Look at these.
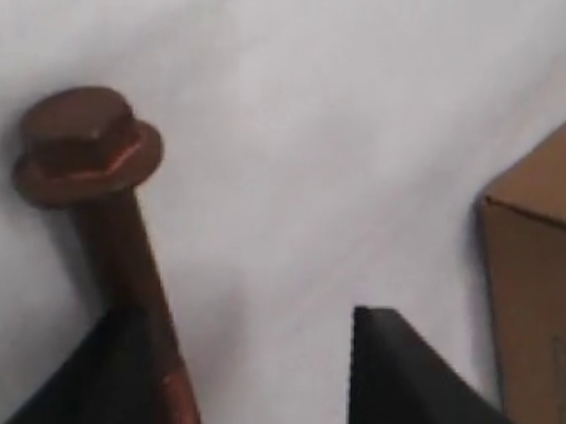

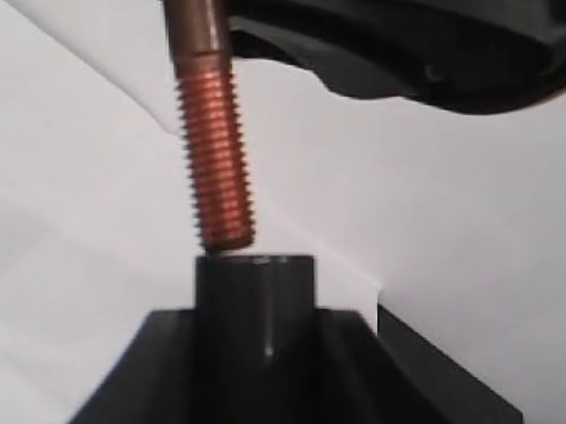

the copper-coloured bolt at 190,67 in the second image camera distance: 11.5 centimeters
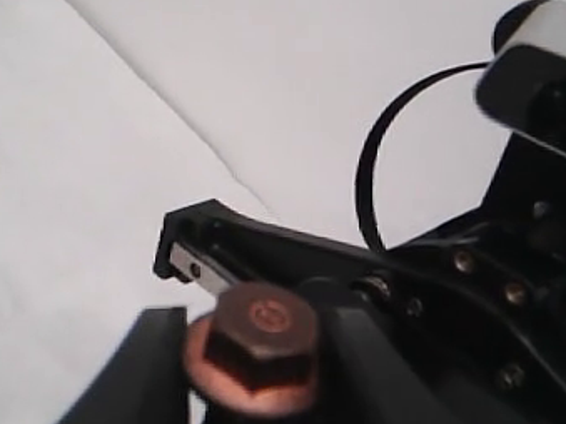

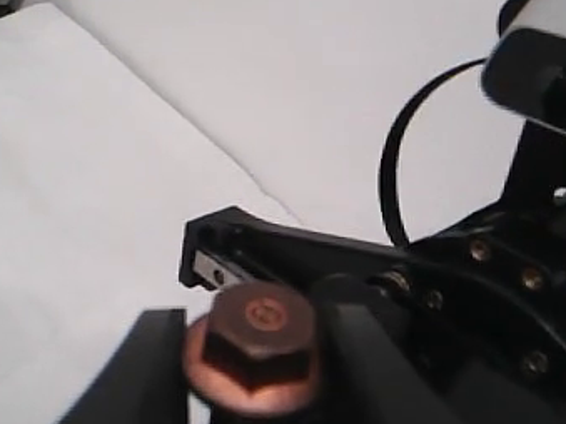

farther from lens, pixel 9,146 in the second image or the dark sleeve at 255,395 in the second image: Pixel 9,146 in the second image
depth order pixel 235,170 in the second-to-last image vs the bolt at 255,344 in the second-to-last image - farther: Pixel 235,170 in the second-to-last image
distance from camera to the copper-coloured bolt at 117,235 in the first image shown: 11.4 centimeters
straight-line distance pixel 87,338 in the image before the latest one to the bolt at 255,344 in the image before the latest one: 48.0 centimeters
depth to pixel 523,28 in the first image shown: 18.0 centimeters
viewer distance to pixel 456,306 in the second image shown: 81.3 centimeters
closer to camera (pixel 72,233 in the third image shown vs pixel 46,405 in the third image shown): Pixel 46,405 in the third image shown
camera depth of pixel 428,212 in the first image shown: 17.6 centimeters
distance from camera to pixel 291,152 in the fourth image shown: 83.3 centimeters
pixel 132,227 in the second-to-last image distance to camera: 67.0 centimeters
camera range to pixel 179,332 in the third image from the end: 10.6 centimeters
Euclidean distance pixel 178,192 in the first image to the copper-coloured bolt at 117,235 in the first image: 2.1 centimeters
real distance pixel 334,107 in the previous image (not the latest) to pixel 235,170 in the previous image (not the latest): 12.9 centimeters
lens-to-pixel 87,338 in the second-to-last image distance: 55.7 centimeters
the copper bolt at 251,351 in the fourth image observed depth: 9.9 centimeters
